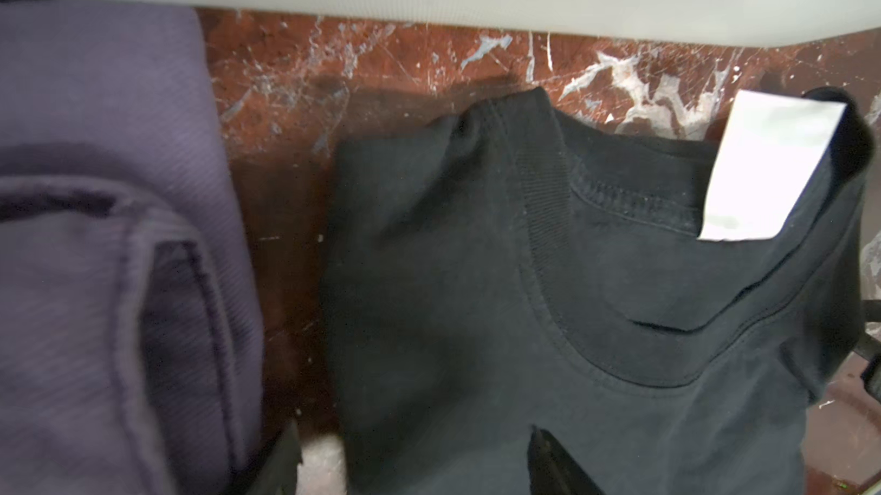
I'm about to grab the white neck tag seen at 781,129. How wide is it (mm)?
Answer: 32 millimeters
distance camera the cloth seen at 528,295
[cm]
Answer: 11.6 centimeters
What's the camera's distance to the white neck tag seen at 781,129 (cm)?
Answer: 12.2 centimeters
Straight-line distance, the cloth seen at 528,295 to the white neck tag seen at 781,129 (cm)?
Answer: 10.1 centimeters
